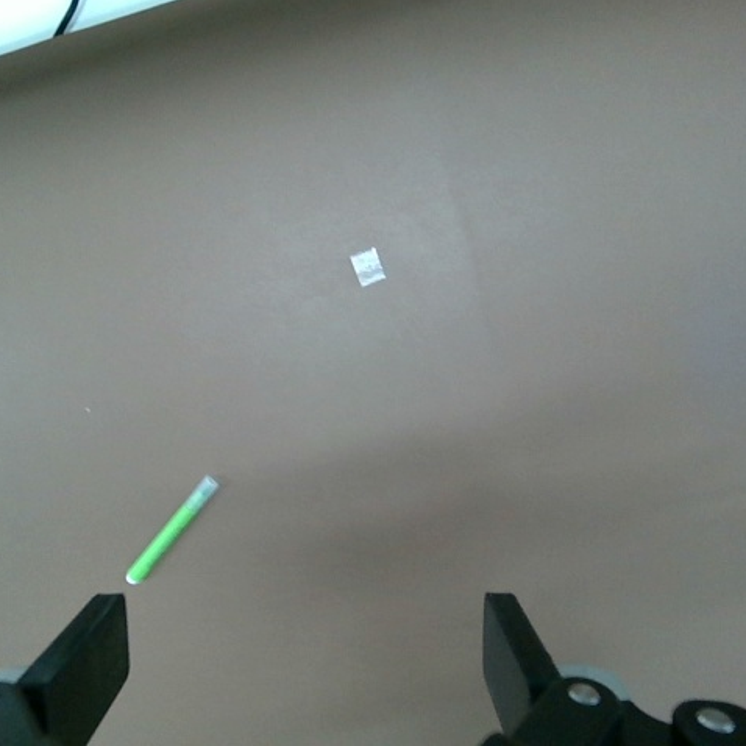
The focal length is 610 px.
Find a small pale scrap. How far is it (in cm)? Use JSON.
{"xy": [370, 267], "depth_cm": 55.4}
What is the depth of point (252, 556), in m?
0.585
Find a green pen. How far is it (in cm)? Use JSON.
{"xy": [170, 532], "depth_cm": 58.4}
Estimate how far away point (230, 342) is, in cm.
57.0
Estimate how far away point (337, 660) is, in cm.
58.6
